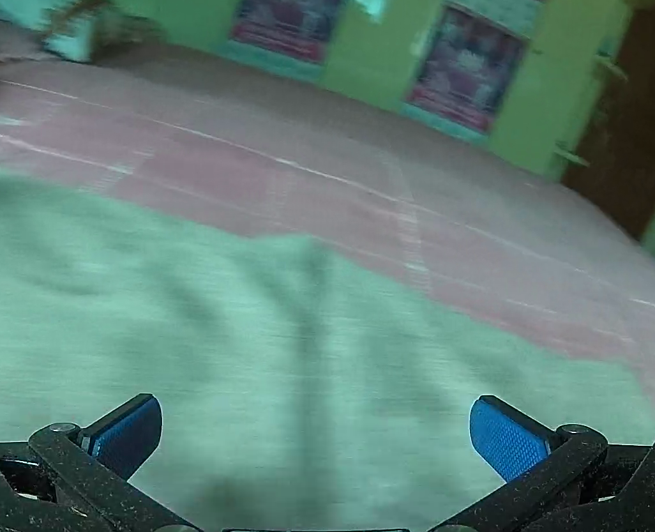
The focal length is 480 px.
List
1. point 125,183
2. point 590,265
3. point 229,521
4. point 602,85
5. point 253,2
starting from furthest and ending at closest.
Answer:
point 602,85 > point 253,2 > point 590,265 > point 125,183 > point 229,521

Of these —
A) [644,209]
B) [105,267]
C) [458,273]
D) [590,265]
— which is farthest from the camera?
[644,209]

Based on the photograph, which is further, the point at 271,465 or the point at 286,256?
the point at 286,256

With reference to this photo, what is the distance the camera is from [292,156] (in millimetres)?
582

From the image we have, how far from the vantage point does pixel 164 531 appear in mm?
61

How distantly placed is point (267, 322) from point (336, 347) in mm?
42

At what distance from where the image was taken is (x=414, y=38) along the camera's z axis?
173.6cm

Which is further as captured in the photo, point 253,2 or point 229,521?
point 253,2

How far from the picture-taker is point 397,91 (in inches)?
72.62

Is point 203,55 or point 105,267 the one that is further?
point 203,55

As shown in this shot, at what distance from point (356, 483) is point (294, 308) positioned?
122 mm

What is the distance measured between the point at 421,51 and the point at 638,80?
4.906 feet

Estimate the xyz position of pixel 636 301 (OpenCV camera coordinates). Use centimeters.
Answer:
(48.7, 5.0, 63.7)

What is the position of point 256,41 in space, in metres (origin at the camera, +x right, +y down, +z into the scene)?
(-0.275, -0.893, 1.735)

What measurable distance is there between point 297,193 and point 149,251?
0.781ft

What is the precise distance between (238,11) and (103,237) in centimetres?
173.2

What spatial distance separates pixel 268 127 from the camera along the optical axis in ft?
2.184

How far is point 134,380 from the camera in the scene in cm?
19.2

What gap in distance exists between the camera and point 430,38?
1.734 meters

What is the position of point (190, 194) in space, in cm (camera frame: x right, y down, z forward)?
(-12.1, -6.4, 41.2)

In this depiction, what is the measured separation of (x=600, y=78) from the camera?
85.39 inches

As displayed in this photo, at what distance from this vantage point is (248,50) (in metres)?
1.752

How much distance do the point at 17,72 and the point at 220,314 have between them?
576 millimetres
